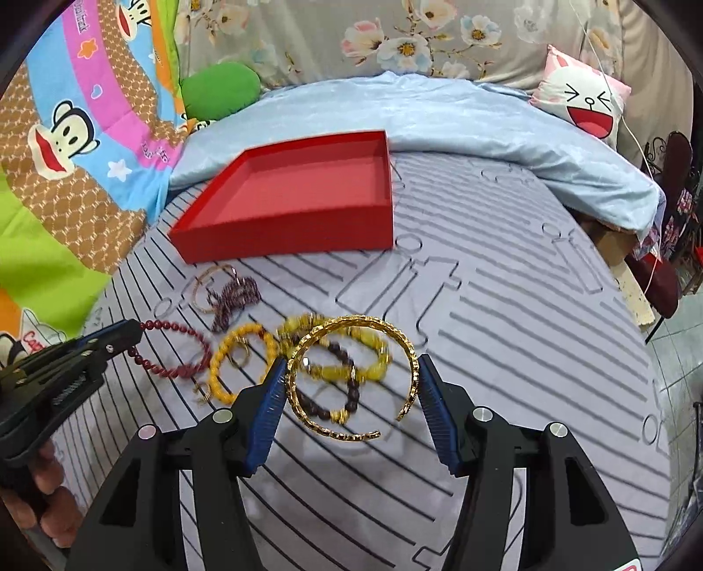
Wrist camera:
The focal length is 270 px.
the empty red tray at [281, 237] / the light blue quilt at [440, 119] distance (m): 0.438
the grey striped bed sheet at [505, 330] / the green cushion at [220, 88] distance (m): 1.156
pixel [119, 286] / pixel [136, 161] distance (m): 0.353
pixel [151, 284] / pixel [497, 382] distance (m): 0.371
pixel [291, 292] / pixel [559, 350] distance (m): 0.227
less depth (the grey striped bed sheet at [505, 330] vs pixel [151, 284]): grey striped bed sheet at [505, 330]
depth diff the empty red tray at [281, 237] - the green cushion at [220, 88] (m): -0.475
